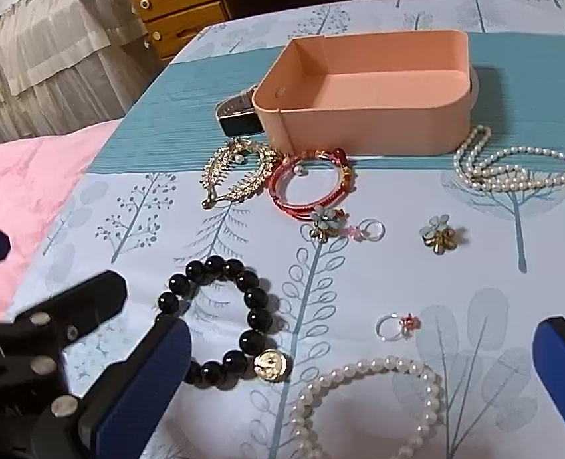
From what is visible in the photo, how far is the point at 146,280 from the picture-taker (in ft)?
0.997

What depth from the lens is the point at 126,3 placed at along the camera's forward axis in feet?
4.056

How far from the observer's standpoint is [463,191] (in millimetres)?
256

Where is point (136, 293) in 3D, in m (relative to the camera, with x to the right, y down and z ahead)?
(-0.114, 0.050, 0.300)

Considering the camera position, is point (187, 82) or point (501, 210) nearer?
point (501, 210)

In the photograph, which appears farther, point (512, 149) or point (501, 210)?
point (512, 149)

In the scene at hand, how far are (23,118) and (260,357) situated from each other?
1.920m

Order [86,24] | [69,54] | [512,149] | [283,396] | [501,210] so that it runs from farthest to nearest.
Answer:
[69,54]
[86,24]
[512,149]
[501,210]
[283,396]

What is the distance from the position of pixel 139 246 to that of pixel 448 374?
25.6 centimetres

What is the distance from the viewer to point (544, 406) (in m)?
0.157

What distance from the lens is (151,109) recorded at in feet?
1.608

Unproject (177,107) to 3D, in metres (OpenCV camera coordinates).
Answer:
(-0.131, -0.144, 0.467)

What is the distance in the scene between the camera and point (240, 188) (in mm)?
327

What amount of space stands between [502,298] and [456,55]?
241 millimetres

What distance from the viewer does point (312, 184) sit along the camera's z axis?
308 mm

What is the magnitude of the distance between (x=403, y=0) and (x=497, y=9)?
0.136 metres

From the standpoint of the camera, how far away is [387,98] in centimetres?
34.4

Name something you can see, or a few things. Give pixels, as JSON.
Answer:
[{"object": "white pearl bracelet", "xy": [368, 418]}, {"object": "long pearl necklace", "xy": [514, 169]}, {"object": "small ring", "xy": [395, 326]}]
